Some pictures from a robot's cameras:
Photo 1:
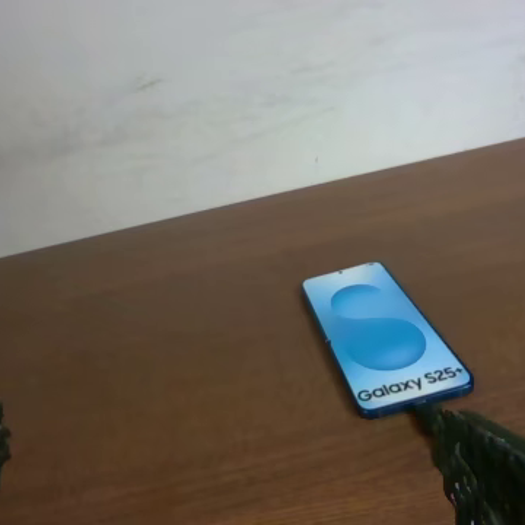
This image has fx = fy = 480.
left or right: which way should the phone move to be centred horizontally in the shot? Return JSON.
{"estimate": "left"}

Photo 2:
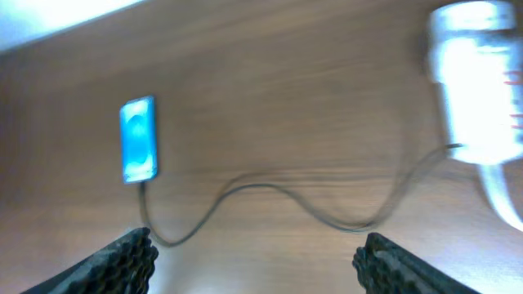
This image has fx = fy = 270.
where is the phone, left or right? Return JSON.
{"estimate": "left"}

